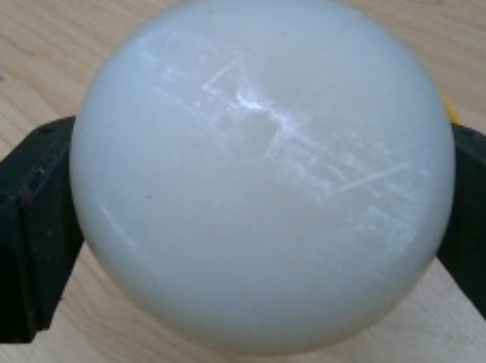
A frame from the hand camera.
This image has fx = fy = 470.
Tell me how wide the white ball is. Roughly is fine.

60 millimetres

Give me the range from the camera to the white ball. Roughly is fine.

71 millimetres

